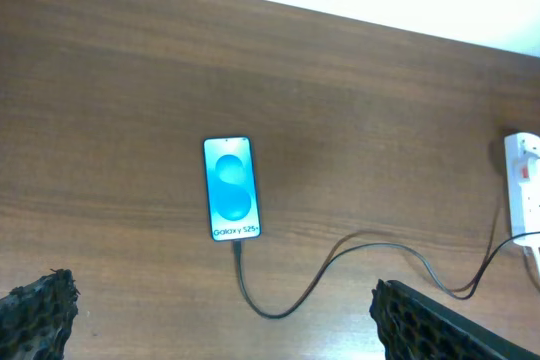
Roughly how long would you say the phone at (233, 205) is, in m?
Around 0.157 m.

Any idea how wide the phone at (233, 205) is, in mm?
Around 73 mm.

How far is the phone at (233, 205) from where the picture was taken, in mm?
Around 496 mm.

